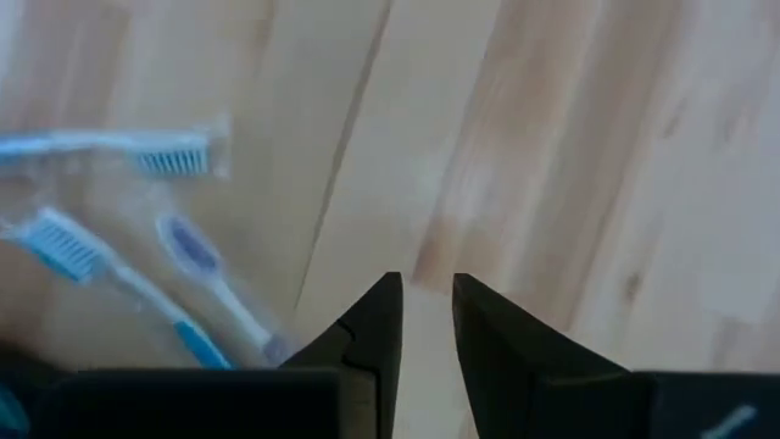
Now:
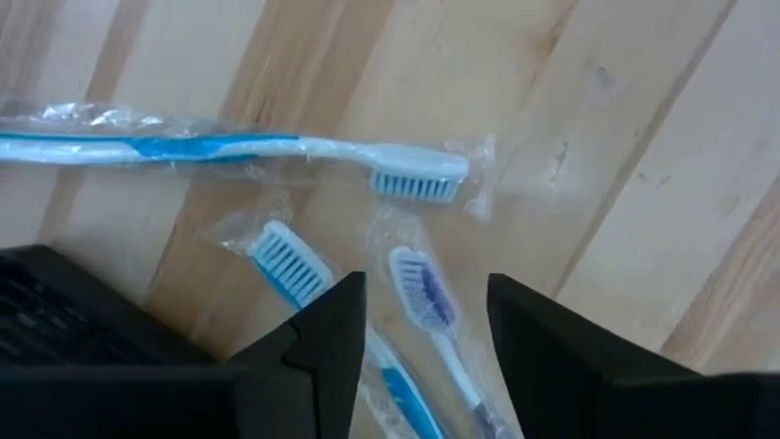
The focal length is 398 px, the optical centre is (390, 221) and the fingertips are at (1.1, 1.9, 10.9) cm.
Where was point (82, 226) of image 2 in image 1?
out of view
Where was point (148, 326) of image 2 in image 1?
out of view
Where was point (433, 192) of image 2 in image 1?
[186, 163]
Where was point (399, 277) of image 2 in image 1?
[166, 237]
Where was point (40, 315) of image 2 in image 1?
out of view
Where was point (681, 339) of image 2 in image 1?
[429, 253]
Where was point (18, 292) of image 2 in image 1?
out of view
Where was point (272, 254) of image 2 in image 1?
[46, 236]
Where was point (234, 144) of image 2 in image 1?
[7, 146]
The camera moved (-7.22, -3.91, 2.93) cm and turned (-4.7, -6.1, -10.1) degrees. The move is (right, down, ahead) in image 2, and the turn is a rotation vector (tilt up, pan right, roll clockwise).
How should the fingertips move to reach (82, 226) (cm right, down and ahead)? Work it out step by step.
Match in image 1: out of view, so can't triangulate
Depth by eye ≈ 14.1 cm
Right of the camera = (x - centre x) * depth / focal length = (82 - 390) * 14.1 / 398 = -10.9 cm
Down from the camera = (y - centre y) * depth / focal length = (226 - 221) * 14.1 / 398 = 0.2 cm
Offset = (right, down, depth) - fingertips = (-10.9, 0.2, 14.1) - (1.1, 1.9, 10.9) = (-12.0, -1.7, 3.2) cm
Would closing now pinch that exact spot? no
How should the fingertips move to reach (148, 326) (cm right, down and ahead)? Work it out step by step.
Match in image 1: out of view, so can't triangulate
Depth by eye ≈ 14.0 cm
Right of the camera = (x - centre x) * depth / focal length = (148 - 390) * 14.0 / 398 = -8.5 cm
Down from the camera = (y - centre y) * depth / focal length = (326 - 221) * 14.0 / 398 = 3.7 cm
Offset = (right, down, depth) - fingertips = (-8.5, 3.7, 14.0) - (1.1, 1.9, 10.9) = (-9.6, 1.8, 3.1) cm
Would closing now pinch that exact spot? no
